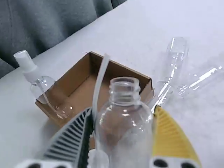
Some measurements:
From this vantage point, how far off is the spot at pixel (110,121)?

Close to 10.2 centimeters.

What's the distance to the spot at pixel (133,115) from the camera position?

Maybe 10.3 centimeters.

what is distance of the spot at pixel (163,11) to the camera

It's roughly 41.1 centimeters from the lens.

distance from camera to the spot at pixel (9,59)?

I'd estimate 41.8 centimeters.

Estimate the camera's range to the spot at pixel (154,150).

8.0 centimeters, roughly.

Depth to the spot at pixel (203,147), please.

Maybe 22.8 centimeters.

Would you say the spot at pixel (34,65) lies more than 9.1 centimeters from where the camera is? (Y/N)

Y.

